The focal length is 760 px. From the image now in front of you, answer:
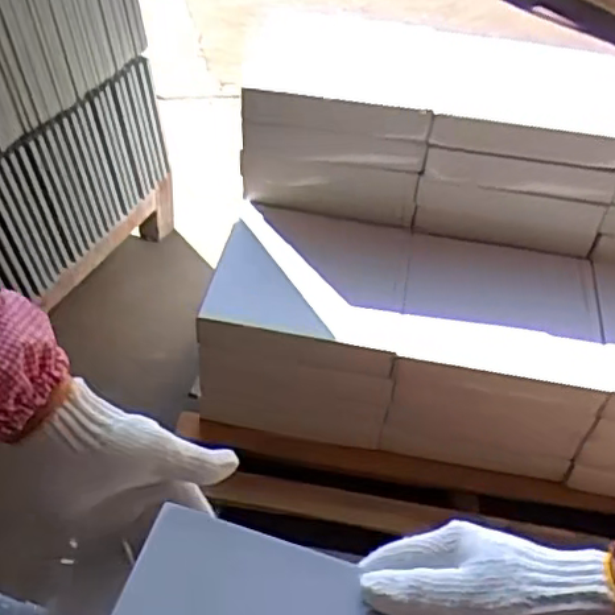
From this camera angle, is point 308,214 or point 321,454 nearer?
point 321,454

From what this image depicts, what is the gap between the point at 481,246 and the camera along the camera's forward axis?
4.376 ft

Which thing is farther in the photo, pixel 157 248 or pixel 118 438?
pixel 157 248

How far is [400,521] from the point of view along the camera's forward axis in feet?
3.90

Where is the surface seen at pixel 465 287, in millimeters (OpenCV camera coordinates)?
(265, -34, 1280)

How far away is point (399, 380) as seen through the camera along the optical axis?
1188 millimetres

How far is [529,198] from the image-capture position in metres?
1.29

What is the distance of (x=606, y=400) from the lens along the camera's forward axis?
116.0 cm

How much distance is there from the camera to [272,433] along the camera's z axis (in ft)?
4.25

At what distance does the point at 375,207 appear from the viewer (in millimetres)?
1443

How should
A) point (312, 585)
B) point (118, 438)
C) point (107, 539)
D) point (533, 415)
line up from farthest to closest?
point (533, 415) > point (107, 539) > point (118, 438) > point (312, 585)

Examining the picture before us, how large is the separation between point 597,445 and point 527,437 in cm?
10.9

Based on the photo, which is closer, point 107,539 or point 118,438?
point 118,438

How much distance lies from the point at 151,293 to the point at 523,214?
0.89 metres

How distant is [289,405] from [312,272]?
236 mm

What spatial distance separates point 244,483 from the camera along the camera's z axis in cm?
123.4

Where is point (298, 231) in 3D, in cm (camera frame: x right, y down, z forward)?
(-1.6, -14.0, 140.9)

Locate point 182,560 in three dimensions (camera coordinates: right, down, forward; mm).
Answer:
(-71, 143, 427)

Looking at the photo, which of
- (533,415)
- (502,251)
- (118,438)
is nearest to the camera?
(118,438)

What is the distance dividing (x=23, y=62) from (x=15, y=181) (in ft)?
0.65

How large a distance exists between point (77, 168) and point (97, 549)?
3.566 feet

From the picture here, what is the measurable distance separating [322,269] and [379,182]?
20.4 centimetres

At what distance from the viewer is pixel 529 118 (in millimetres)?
2070
